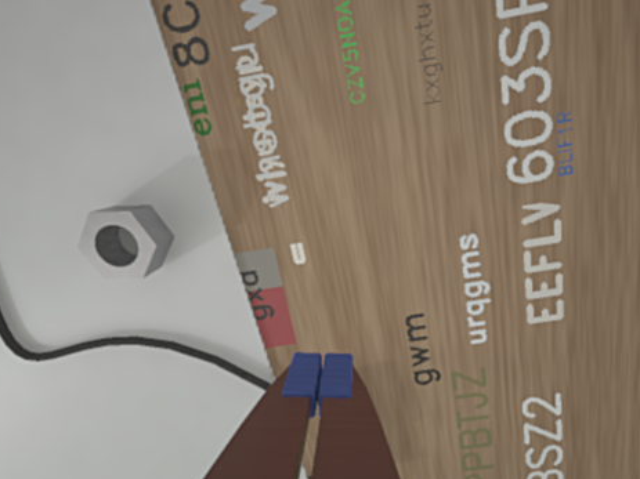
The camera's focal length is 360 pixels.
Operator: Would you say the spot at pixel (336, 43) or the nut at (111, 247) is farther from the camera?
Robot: The nut at (111, 247)
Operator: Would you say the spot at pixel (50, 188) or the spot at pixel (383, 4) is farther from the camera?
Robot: The spot at pixel (50, 188)
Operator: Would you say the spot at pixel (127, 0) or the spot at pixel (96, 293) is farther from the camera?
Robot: The spot at pixel (96, 293)
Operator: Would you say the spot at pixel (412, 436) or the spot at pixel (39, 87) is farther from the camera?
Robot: The spot at pixel (412, 436)
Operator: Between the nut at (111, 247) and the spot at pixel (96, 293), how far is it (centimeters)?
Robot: 4.1 cm
